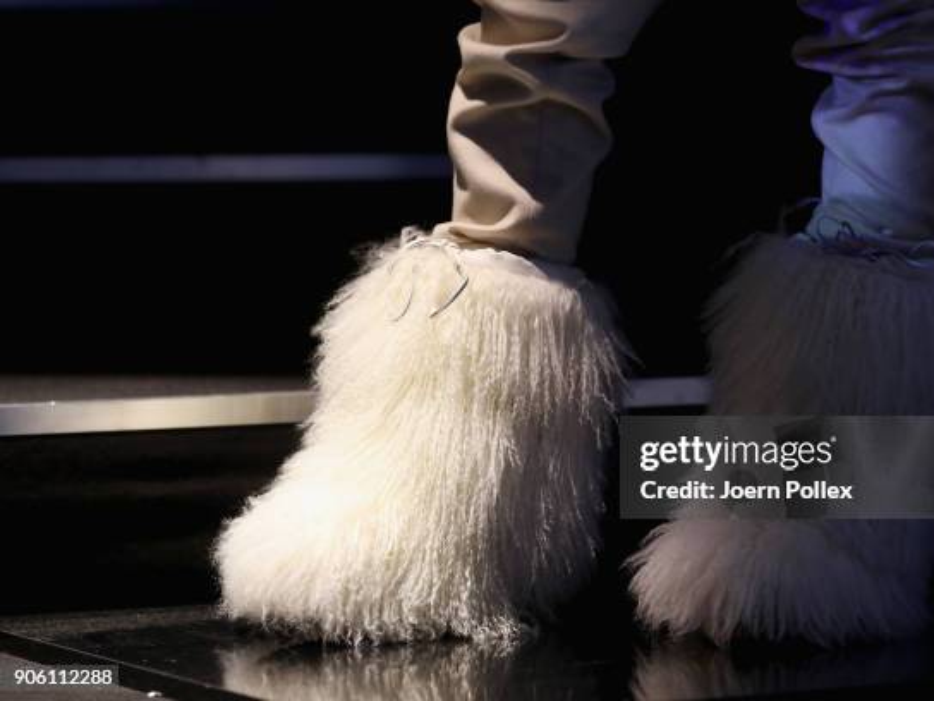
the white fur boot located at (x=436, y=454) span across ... 0.3m.
